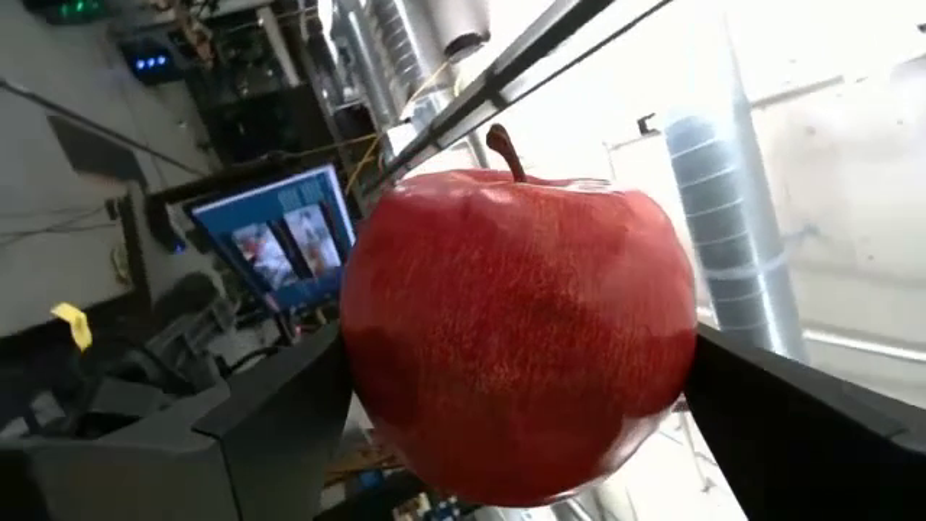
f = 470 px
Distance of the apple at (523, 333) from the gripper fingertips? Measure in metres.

The gap between the jaw tips and the apple at (523, 333) is about 0.029 m.

